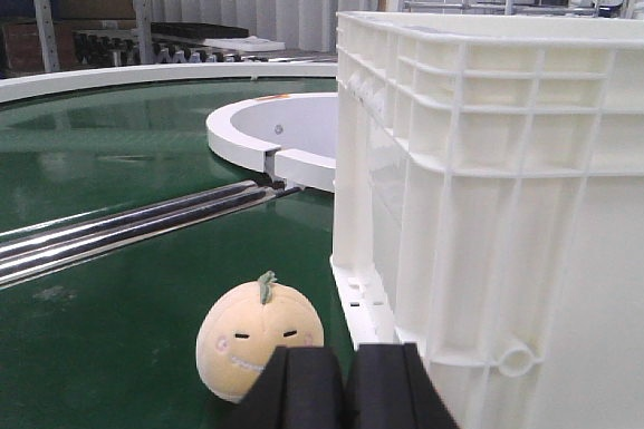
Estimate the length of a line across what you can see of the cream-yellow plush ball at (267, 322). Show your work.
Actual size ~ 7.8 cm
Endpoints: (198, 370), (305, 297)
Size in pixels = sqrt((305 - 198)**2 + (370 - 297)**2) = 130 px
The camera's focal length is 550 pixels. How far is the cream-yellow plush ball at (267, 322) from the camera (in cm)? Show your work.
Distance from the camera = focal length * actual size / size in pixels = 550 * 7.8 / 130 = 33.0 cm
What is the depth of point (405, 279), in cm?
26.2
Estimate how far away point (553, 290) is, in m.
0.24
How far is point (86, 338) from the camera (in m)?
0.41
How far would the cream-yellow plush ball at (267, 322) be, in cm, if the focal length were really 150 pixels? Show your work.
Distance from the camera = focal length * actual size / size in pixels = 150 * 7.8 / 130 = 9.0 cm
